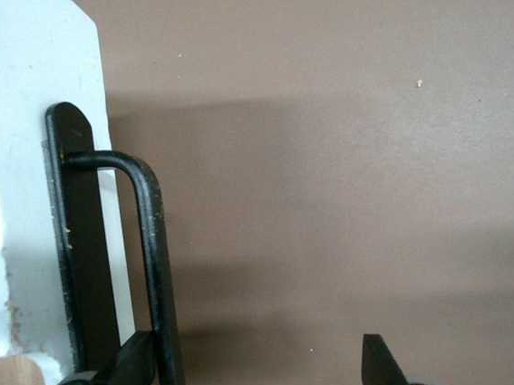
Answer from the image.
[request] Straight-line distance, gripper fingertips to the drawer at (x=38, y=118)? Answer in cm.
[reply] Approximately 14.1cm
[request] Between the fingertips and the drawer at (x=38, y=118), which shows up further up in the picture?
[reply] The drawer at (x=38, y=118)
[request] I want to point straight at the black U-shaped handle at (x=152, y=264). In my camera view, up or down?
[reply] Up
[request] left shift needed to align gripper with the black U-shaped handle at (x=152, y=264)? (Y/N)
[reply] Y
